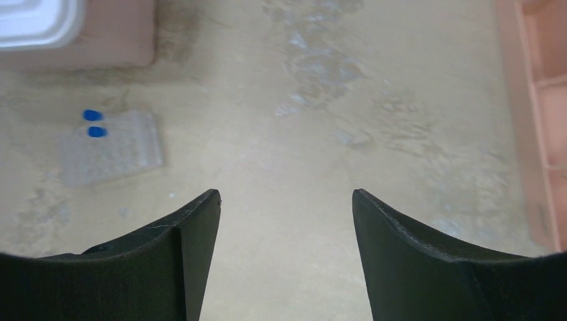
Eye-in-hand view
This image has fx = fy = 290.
(1) Project the fingertip-to-white lid @ column 40, row 23 vector onto the approach axis: how long is it?
Solution: 177 mm
(2) Teleop check — nudging the hand 100 mm forward, would it still be short of the white-lidded box @ column 59, row 33?
Solution: Yes
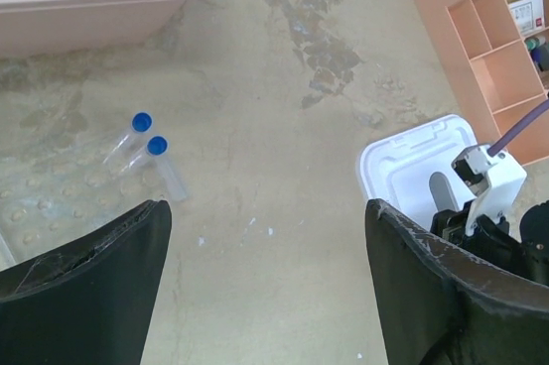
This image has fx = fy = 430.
(3) Project the fingertip-to-white lid @ column 400, row 162 vector onto the approach axis: how long is it?
Solution: 246 mm
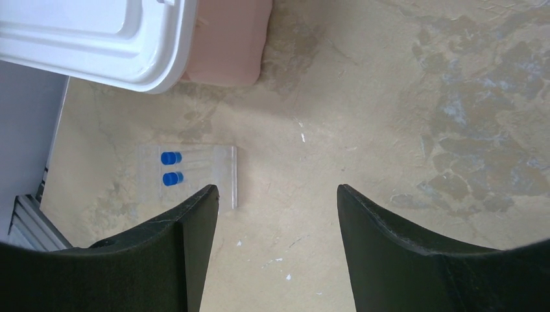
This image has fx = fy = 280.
(4) Project the fingertip-to-white lid @ column 115, row 42 vector onto the approach axis: how long is it?
Solution: 97 mm
